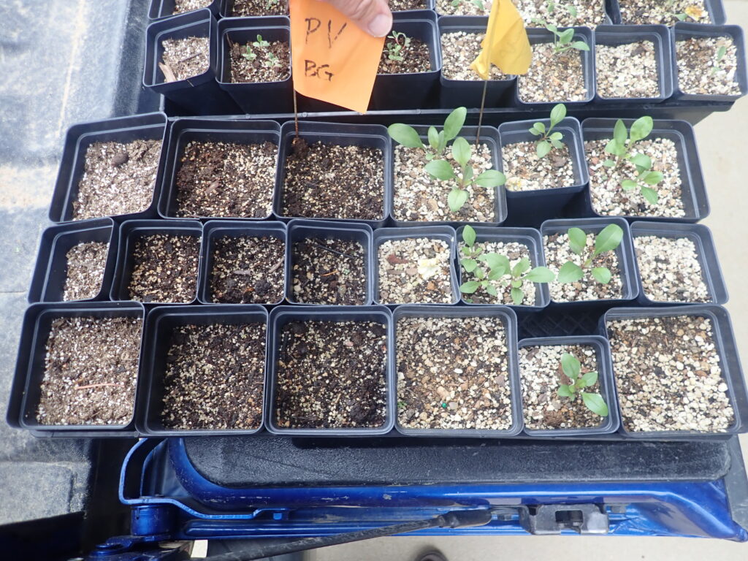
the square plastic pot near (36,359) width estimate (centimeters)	9.2
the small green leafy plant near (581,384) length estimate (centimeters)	5.1
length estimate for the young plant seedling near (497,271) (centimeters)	6.8
